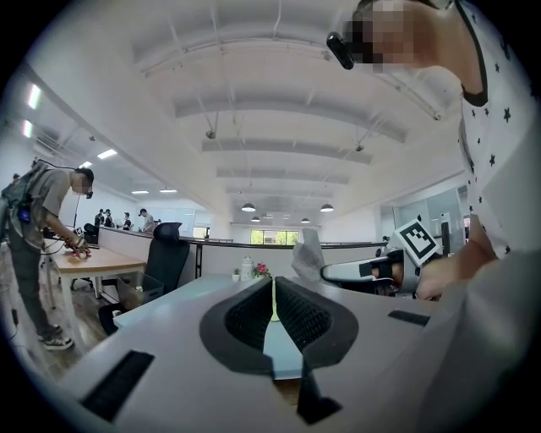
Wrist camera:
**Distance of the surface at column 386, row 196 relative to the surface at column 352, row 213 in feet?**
5.7

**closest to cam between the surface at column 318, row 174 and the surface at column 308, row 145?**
surface at column 308, row 145

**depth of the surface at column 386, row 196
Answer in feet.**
10.3

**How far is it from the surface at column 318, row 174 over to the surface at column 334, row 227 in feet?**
8.9

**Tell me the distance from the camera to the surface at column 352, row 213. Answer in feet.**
15.7

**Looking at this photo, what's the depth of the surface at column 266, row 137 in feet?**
10.4

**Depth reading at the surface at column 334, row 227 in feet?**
19.1

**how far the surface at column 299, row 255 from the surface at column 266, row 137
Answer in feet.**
12.1

